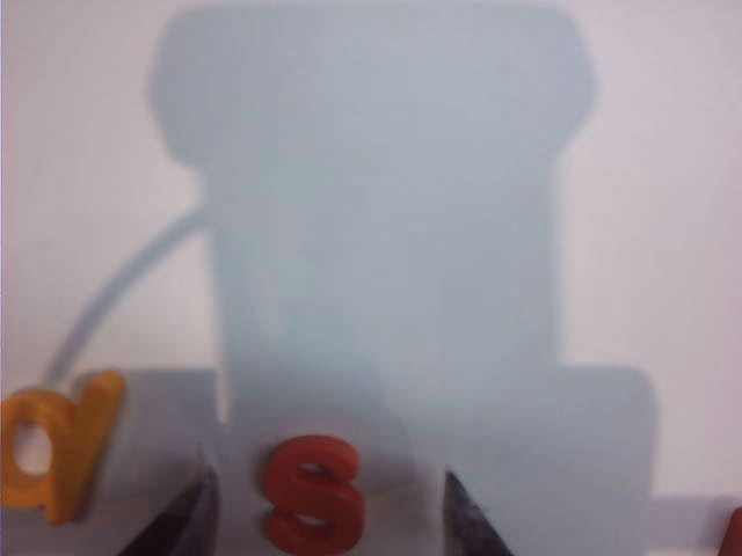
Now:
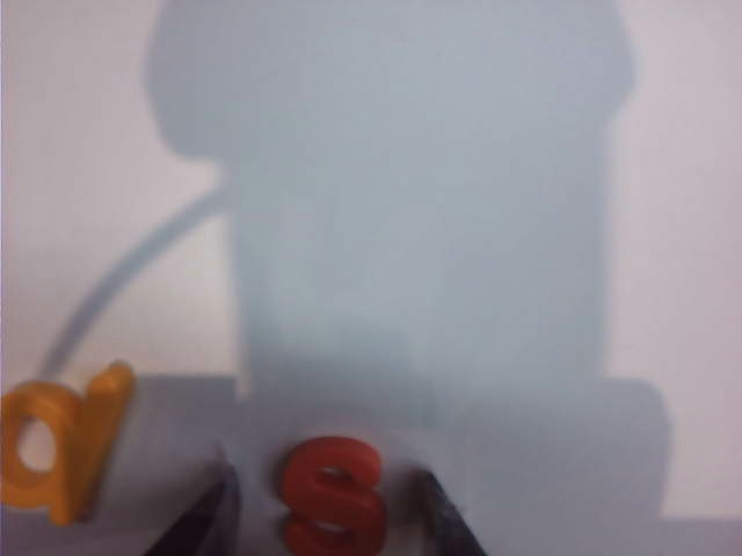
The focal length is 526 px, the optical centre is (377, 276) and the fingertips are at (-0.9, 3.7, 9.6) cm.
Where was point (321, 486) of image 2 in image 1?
[302, 482]
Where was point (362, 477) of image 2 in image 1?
[340, 472]
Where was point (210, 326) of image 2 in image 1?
[195, 334]
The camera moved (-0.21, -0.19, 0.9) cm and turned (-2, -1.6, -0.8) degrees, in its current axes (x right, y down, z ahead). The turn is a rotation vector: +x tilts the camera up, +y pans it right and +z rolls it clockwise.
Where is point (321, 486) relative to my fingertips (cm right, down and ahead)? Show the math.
Same point in image 1: (302, 482)
Lens distortion: small
With the camera's turn undone = (302, 482) rotated by (2, 1.6, 0.8) degrees = (315, 459)
Parallax in y = 459 - 486 = -27 px
Pixels from centre = 459 - 276 = 183 px
Depth = (focal length * move down - pixels from centre * move ahead) / parallax = (526 * (-0.19) - 183 * 0.9) / (-27) = (-99.94 - 164.7) / (-27) = -264.64 / (-27) = 9.8 cm
Right of the camera = (x - centre x) * depth / focal length = (321 - 377) * 9.8 / 526 = -1.0 cm
Down from the camera = (y - centre y) * depth / focal length = (486 - 276) * 9.8 / 526 = 3.9 cm
From the fingertips = (right, down, depth) - fingertips = (-1.0, 3.9, 9.8) - (-0.9, 3.7, 9.6) = (-0.1, 0.2, 0.2) cm
Is that point where the fingertips would close? yes
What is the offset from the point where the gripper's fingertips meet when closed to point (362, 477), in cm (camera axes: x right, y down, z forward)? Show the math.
Same point in image 1: (340, 472)
Lens distortion: small
With the camera's turn undone = (340, 472) rotated by (2, 1.6, 0.8) degrees = (353, 451)
Parallax in y = 451 - 477 = -26 px
Pixels from centre = 451 - 276 = 175 px
Depth = (focal length * move down - pixels from centre * move ahead) / parallax = (526 * (-0.19) - 175 * 0.9) / (-26) = (-99.94 - 157.5) / (-26) = -257.44 / (-26) = 9.9 cm
Right of the camera = (x - centre x) * depth / focal length = (362 - 377) * 9.9 / 526 = -0.3 cm
Down from the camera = (y - centre y) * depth / focal length = (477 - 276) * 9.9 / 526 = 3.8 cm
From the fingertips = (right, down, depth) - fingertips = (-0.3, 3.8, 9.9) - (-0.9, 3.7, 9.6) = (0.6, 0.1, 0.3) cm
Is that point where the fingertips would close? yes
